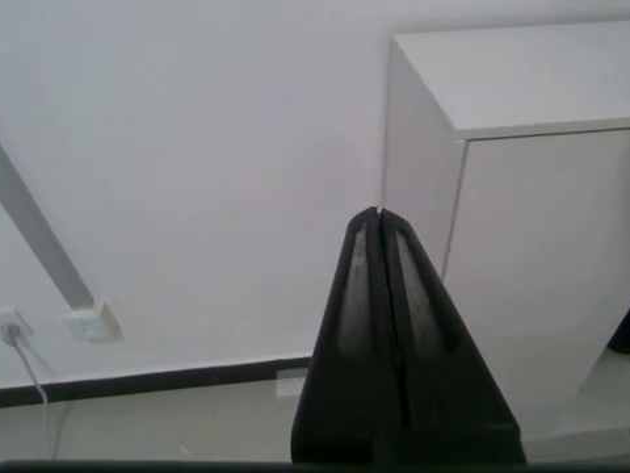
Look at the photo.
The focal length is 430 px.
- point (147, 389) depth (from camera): 1.041 m
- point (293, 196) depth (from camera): 0.728 m
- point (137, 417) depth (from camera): 1.018 m
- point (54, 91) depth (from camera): 0.602 m
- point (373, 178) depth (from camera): 0.713 m
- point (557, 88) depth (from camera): 0.378 m
